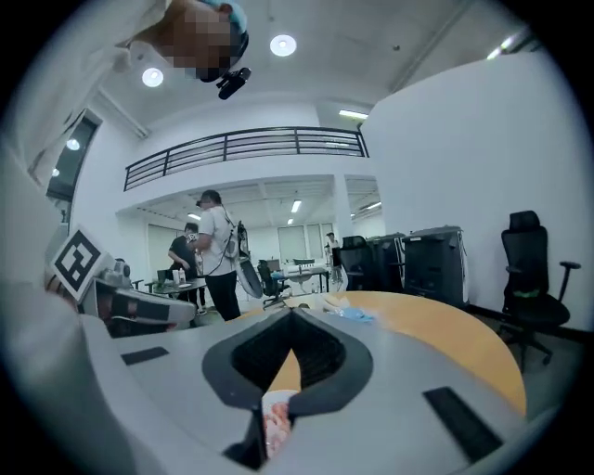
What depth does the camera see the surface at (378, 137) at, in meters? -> Somewhere near 2.249 m.
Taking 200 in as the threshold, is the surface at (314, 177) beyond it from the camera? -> no
